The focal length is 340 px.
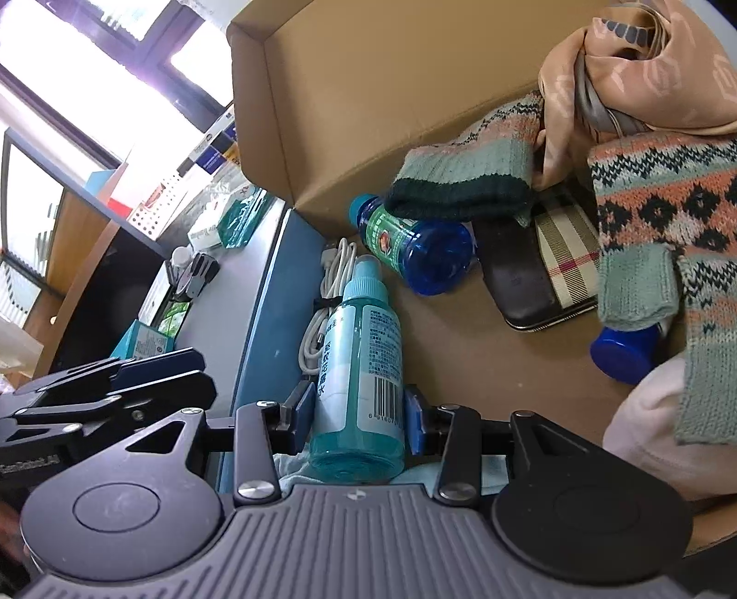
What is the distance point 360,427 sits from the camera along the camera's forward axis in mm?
114

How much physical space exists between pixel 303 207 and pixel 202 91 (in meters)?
1.420

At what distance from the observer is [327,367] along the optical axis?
140 mm

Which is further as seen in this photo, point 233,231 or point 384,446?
point 233,231

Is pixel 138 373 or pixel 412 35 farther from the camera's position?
pixel 412 35

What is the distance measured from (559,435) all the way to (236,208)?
0.418 m

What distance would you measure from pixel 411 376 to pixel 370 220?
9.8cm

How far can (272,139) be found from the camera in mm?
271

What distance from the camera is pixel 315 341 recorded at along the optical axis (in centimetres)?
22.4

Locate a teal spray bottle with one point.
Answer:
[357,364]

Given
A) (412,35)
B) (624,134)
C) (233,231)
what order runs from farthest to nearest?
(233,231) > (412,35) > (624,134)

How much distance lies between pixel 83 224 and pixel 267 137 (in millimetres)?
585

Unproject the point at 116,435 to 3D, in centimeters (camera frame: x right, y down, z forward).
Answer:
(-9.9, 5.2, 10.8)

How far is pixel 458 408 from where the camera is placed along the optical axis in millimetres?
97

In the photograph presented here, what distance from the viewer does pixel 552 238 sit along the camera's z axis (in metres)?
0.139

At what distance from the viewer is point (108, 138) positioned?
1.368 meters

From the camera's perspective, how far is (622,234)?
0.309 ft

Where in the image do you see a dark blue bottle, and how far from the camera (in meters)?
(415,249), 0.173 meters

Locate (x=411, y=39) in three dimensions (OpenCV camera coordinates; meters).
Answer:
(0.042, -0.212, 0.206)
